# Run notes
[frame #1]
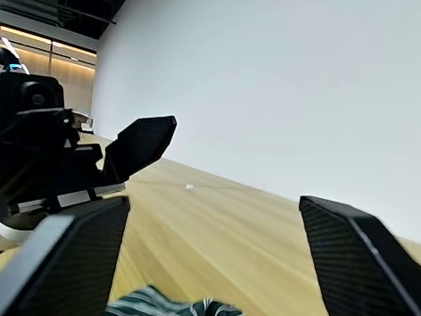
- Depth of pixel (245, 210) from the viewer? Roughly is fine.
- 71 cm.
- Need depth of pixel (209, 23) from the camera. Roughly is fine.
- 140 cm.
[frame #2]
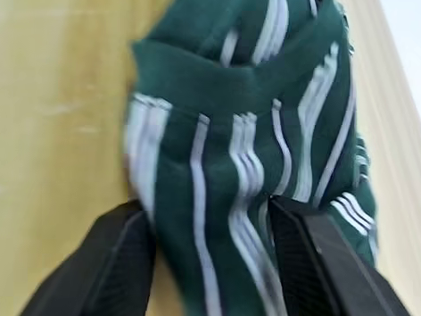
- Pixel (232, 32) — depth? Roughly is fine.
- 10 cm.
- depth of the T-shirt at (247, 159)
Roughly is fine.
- 10 cm.
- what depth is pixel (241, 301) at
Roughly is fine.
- 9 cm.
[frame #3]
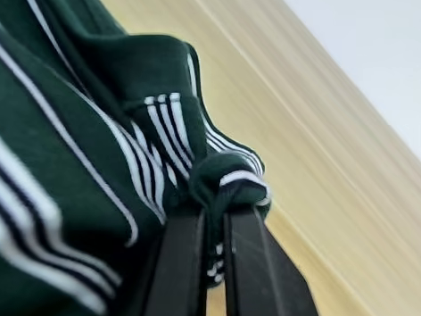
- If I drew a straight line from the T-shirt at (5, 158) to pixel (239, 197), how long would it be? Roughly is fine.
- 6 cm.
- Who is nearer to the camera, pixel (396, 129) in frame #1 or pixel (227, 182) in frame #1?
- Pixel (396, 129) in frame #1.
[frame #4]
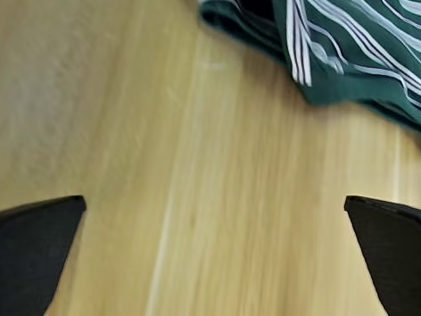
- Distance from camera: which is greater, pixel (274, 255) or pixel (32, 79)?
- Pixel (274, 255).
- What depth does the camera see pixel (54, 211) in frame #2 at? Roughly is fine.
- 8 cm.
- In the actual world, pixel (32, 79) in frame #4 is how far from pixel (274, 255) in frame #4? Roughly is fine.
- 15 cm.
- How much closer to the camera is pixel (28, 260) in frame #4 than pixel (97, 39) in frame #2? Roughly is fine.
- 4 cm.
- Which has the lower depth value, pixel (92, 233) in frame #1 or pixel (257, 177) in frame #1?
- Pixel (92, 233) in frame #1.
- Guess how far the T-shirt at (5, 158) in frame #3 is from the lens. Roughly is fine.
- 7 cm.
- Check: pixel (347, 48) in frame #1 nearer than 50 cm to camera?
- Nope.
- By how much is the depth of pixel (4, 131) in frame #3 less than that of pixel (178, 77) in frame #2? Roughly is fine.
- 2 cm.
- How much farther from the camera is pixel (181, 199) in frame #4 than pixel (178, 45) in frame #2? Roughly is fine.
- 4 cm.
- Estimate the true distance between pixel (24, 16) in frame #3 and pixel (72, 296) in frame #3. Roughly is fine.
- 15 cm.
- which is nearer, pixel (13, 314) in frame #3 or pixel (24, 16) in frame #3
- Pixel (13, 314) in frame #3.
